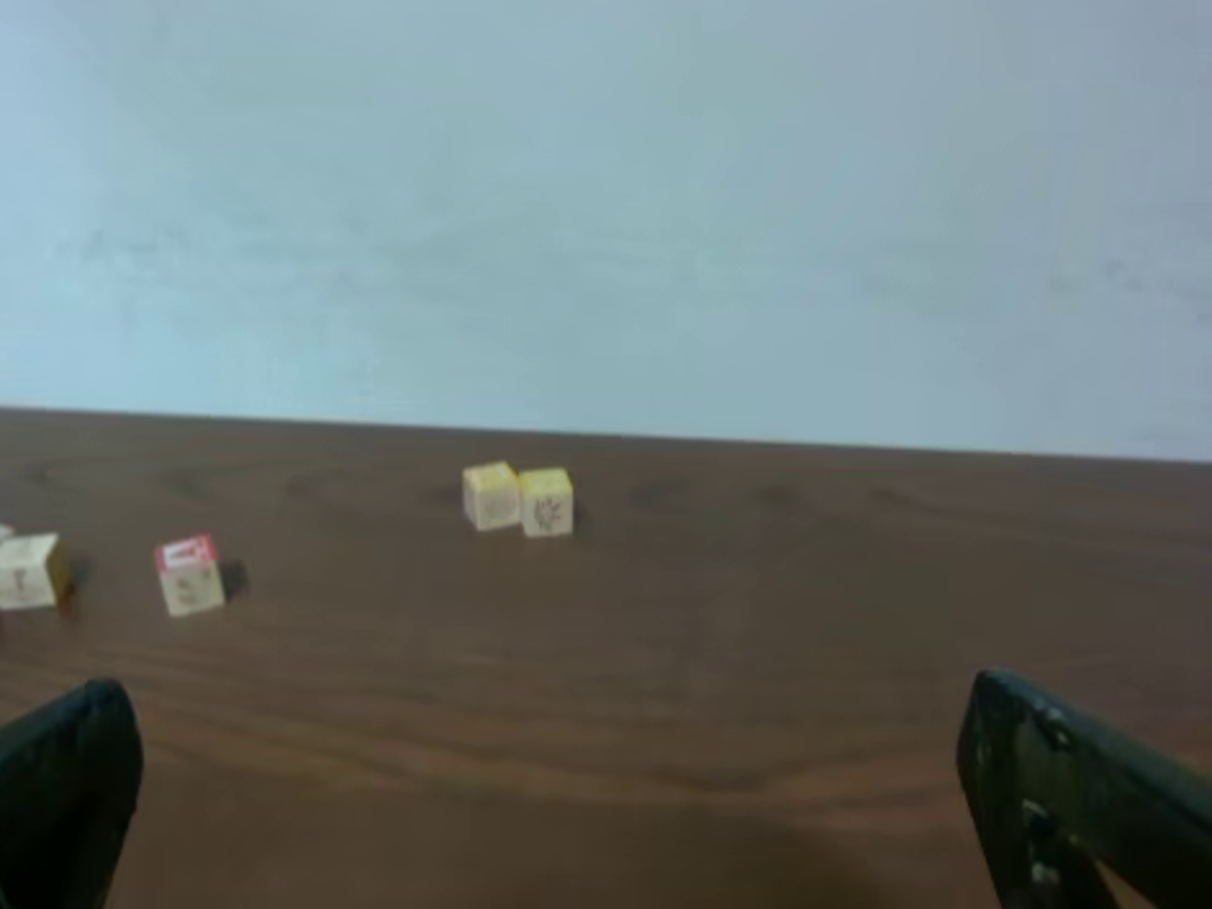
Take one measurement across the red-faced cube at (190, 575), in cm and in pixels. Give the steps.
Actual size ≈ 3.7 cm
Edge pixels: (183, 541), (197, 608)
Size in the image = √((197 - 183)² + (608 - 541)²) = 68 px
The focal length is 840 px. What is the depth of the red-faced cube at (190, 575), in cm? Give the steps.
Depth = focal length × actual size / size in the image = 840 × 3.7 / 68 = 45.7 cm
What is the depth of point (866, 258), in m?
0.56
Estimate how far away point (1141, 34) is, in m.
0.49
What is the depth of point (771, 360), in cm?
59.3
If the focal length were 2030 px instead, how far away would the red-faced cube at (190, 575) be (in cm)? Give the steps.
Depth = focal length × actual size / size in the image = 2030 × 3.7 / 68 = 110.5 cm
